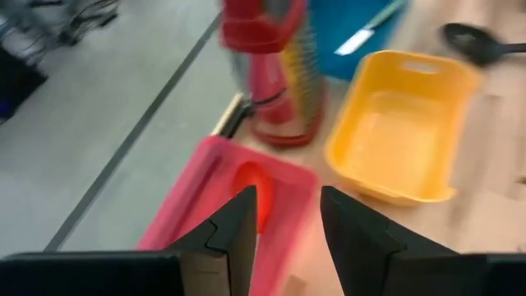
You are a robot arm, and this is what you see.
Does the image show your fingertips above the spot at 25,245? Yes.
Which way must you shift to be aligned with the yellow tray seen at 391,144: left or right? I'd say right.
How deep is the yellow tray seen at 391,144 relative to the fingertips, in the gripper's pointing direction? About 28.2 cm along the axis.
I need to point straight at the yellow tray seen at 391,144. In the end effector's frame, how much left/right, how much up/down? The gripper should go 17.8 cm right and 7.1 cm down.
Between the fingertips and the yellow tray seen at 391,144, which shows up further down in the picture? In the picture, the fingertips appear further down.
